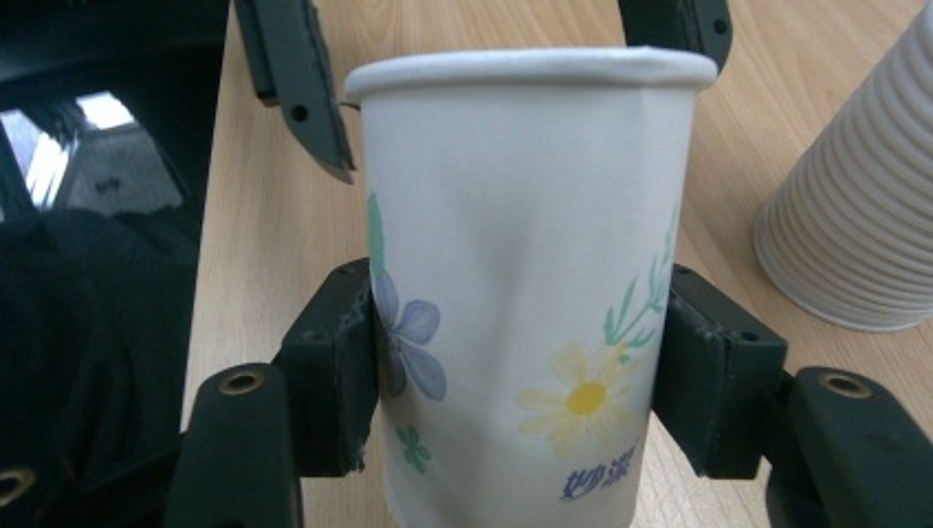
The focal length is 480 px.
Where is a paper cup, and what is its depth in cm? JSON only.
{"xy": [527, 141], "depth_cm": 5.7}
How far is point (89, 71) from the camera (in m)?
0.35
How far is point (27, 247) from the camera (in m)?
0.29
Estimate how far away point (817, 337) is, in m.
0.19
